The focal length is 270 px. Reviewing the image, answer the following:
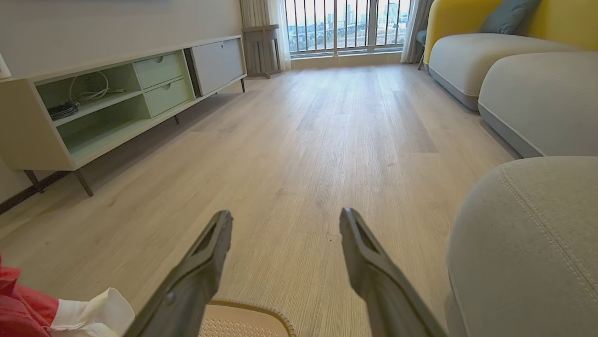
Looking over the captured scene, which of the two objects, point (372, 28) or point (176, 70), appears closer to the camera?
point (176, 70)

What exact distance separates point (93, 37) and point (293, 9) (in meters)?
3.098

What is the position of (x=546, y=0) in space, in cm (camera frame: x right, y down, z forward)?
(171.8, -116.4, 192.6)

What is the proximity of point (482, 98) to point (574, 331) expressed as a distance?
1.556m

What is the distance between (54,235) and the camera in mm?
954

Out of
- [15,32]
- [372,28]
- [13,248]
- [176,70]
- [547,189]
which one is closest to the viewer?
[547,189]

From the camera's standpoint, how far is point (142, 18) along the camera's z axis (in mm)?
1922

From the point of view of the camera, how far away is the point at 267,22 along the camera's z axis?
3558mm

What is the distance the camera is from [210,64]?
2107mm

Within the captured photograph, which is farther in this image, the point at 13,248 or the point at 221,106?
the point at 221,106

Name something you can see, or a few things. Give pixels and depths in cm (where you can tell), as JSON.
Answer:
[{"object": "low open cabinet", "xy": [98, 108], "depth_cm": 117.5}, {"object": "railed window", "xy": [345, 14]}]

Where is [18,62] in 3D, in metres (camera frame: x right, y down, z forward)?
(-1.317, -0.502, 1.177)

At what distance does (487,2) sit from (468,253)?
2.856 metres

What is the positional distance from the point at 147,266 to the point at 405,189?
3.026 ft

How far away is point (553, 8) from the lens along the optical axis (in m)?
1.850

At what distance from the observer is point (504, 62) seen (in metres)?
1.353

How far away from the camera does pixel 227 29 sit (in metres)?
3.216

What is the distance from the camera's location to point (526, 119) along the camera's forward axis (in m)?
1.102
